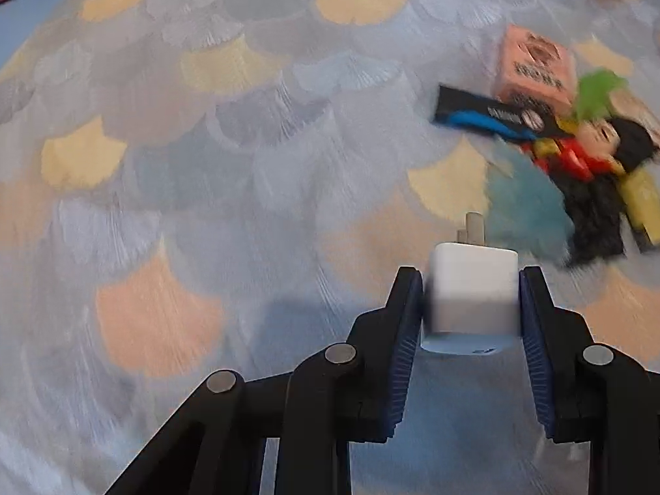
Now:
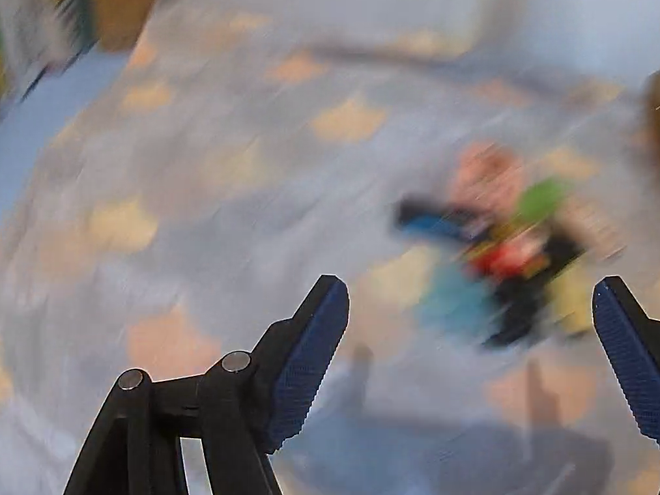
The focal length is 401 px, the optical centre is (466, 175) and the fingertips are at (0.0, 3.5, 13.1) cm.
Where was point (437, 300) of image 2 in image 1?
[496, 210]
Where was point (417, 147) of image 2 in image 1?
[446, 30]
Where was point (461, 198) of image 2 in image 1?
[506, 87]
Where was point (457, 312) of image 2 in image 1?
[522, 224]
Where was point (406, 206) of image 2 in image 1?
[443, 99]
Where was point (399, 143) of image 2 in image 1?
[422, 26]
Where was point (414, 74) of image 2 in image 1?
out of view
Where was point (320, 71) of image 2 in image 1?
out of view
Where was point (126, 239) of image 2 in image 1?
[87, 173]
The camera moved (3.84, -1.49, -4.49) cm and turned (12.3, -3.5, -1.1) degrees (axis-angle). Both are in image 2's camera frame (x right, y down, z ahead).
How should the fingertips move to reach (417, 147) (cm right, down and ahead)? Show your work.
In image 1: (446, 30)
Lens distortion: small
With the camera's turn undone = (446, 30) rotated by (-12.3, 3.5, 1.1) degrees = (473, 122)
Parallax in x = 473 - 417 = 56 px
Pixels from centre = 473 - 466 = 7 px
Depth = (focal length × move right - pixels from centre × move ahead) / parallax = (401 × 3.84 - 7 × (-4.49)) / 56 = (1539.84 - (-31.43)) / 56 = 1571.27 / 56 = 28.1 cm
Right of the camera = (x - centre x) × depth / focal length = (417 - 466) × 28.1 / 401 = -3.4 cm
Down from the camera = (y - centre y) × depth / focal length = (147 - 175) × 28.1 / 401 = -2.0 cm
From the fingertips = (right, down, depth) - fingertips = (-3.4, -2.0, 28.1) - (0.0, 3.5, 13.1) = (-3.4, -5.5, 15.0) cm
If I closed now, would that point be between the fingertips? no
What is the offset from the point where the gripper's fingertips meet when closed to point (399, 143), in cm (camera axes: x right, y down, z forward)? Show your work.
In image 1: (422, 26)
Lens distortion: small
With the camera's turn undone = (422, 26) rotated by (-12.3, 3.5, 1.1) degrees = (450, 118)
Parallax in x = 450 - 399 = 51 px
Pixels from centre = 450 - 466 = -16 px
Depth = (focal length × move right - pixels from centre × move ahead) / parallax = (401 × 3.84 - (-16) × (-4.49)) / 51 = (1539.84 - 71.84) / 51 = 1468 / 51 = 28.8 cm
Right of the camera = (x - centre x) × depth / focal length = (399 - 466) × 28.8 / 401 = -4.8 cm
Down from the camera = (y - centre y) × depth / focal length = (143 - 175) × 28.8 / 401 = -2.3 cm
From the fingertips = (right, down, depth) - fingertips = (-4.8, -2.3, 28.8) - (0.0, 3.5, 13.1) = (-4.8, -5.8, 15.7) cm
If I closed now, would that point be between the fingertips? no
